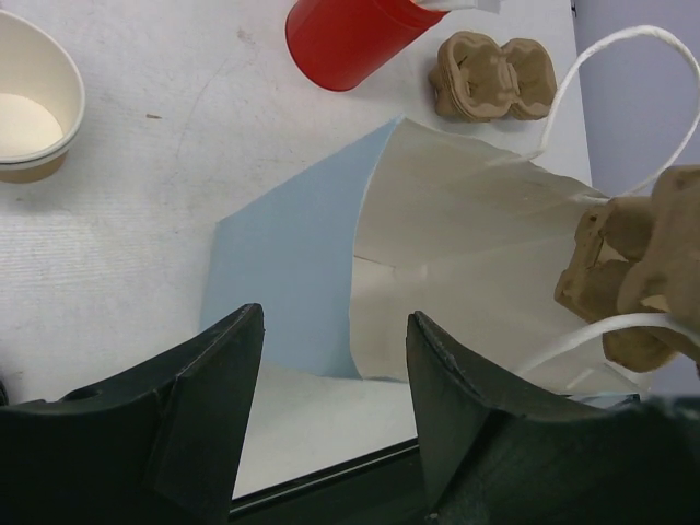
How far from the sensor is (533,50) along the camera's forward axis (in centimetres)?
58.6

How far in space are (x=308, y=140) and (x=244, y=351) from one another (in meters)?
0.368

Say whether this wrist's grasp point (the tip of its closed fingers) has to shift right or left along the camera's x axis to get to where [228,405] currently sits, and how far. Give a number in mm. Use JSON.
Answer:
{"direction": "left", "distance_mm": 26}

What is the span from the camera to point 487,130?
2.003 ft

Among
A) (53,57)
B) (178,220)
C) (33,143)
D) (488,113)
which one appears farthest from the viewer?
(488,113)

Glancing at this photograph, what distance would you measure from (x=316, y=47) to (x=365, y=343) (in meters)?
0.309

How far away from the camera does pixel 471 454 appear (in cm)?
6.9

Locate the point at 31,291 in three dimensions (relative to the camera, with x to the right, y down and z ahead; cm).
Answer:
(-23.7, 1.8, 31.9)

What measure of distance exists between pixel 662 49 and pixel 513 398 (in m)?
0.880

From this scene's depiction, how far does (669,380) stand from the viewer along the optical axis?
2.353ft

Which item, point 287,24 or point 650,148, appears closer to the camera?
point 287,24

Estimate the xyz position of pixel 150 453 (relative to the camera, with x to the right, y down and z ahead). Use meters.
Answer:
(-0.032, 0.030, 0.068)

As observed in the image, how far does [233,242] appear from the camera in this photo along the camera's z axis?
326mm

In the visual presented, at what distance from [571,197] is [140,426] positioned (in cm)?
26.2

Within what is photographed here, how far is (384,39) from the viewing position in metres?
0.384

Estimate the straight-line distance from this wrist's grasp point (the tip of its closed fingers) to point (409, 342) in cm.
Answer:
2.8

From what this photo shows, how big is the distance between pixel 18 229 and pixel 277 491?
0.315 m

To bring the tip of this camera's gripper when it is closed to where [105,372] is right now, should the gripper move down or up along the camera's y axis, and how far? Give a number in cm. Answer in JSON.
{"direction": "down", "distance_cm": 6.7}

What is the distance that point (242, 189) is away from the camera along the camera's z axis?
41.3 cm

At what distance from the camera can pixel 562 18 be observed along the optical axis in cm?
74.6

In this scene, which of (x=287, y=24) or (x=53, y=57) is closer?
(x=53, y=57)

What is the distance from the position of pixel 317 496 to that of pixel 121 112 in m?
0.401

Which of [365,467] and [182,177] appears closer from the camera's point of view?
[182,177]

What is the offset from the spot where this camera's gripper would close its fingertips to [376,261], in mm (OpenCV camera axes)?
(37, -23, 327)

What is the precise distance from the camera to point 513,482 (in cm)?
5.7

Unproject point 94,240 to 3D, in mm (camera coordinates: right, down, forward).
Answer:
(-204, -22, 344)

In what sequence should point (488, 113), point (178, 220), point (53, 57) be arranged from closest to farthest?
1. point (53, 57)
2. point (178, 220)
3. point (488, 113)
